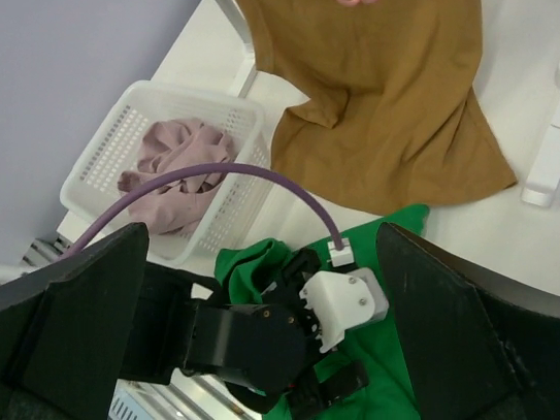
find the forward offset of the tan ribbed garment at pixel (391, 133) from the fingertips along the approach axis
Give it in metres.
About 0.315 m.
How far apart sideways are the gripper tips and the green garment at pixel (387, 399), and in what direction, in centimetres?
My estimate is 12.3 cm right.
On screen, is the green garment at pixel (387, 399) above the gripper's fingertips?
No.
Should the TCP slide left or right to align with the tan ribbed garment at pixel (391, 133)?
right
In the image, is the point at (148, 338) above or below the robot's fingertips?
In the image, the point at (148, 338) is below the robot's fingertips.
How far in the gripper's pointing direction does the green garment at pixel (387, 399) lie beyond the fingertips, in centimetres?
Close to 0.6 cm.
